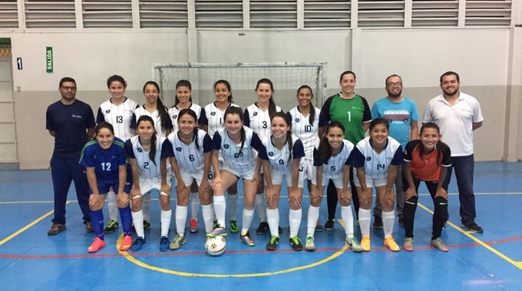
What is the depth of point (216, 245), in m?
4.02
